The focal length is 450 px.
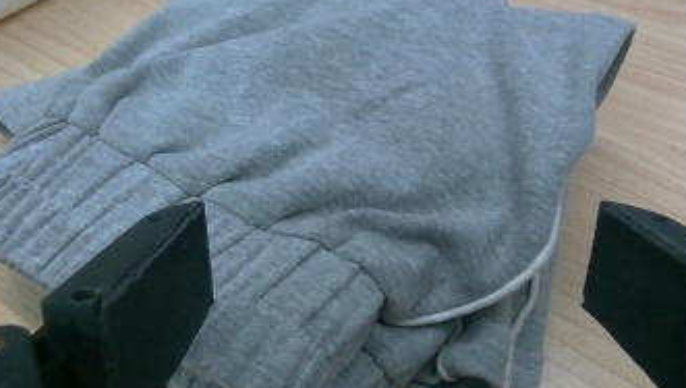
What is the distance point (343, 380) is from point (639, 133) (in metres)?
0.184

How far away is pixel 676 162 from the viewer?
197 millimetres

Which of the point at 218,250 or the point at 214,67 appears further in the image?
the point at 214,67

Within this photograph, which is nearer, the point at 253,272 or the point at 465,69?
the point at 253,272

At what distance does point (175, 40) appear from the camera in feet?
0.697

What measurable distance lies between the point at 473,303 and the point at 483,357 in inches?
0.58

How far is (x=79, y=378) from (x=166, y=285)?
0.059 feet

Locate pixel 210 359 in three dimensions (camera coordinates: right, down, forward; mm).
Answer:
(-31, 38, 105)

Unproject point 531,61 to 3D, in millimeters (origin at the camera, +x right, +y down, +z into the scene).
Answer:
(65, -46, 153)

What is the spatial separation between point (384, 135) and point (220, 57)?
7.4cm

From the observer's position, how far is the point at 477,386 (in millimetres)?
128

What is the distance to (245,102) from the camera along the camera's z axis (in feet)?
0.529

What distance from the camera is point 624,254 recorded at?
8.1 centimetres

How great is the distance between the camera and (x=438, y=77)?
5.92 inches

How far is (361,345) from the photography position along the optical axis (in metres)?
0.122

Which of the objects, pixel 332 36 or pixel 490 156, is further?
pixel 332 36

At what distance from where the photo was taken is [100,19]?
0.265 metres

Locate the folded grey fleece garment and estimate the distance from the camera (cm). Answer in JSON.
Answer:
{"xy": [336, 140], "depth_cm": 14.9}
